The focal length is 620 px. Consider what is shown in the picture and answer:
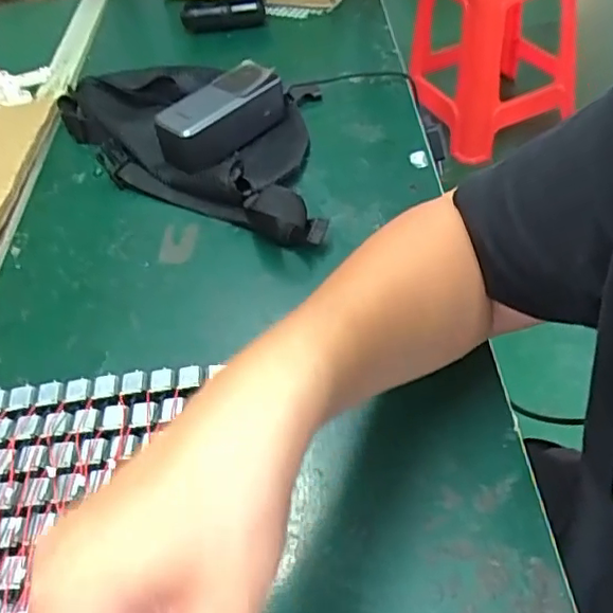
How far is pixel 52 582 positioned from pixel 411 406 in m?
0.27

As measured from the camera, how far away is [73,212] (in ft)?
1.92

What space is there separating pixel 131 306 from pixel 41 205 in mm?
173

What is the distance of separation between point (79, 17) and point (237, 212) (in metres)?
0.67

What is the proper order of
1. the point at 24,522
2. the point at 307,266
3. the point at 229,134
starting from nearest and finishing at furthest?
the point at 24,522 → the point at 307,266 → the point at 229,134

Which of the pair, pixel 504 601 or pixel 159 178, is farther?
pixel 159 178

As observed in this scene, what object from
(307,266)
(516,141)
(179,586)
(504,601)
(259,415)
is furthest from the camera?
(516,141)

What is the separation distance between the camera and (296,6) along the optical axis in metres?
0.82

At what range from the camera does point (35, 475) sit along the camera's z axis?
0.39 m

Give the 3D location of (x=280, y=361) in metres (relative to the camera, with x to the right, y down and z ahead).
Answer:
(-0.011, 0.022, 0.248)

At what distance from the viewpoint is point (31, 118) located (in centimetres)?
68.2

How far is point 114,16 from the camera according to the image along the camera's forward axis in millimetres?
859

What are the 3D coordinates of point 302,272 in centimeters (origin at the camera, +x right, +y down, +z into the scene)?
(-0.3, -2.8, 51.1)

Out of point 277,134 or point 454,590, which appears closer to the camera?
point 454,590

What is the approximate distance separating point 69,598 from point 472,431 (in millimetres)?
277

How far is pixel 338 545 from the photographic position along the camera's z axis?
0.36m

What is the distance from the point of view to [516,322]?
0.41 m

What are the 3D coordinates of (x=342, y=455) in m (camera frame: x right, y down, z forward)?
(0.023, 0.094, 0.394)

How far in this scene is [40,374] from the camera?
464 millimetres

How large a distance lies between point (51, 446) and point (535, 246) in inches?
12.53

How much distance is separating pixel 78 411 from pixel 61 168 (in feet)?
1.02

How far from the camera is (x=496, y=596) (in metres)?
0.34

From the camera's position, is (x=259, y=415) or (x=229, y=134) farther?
(x=229, y=134)
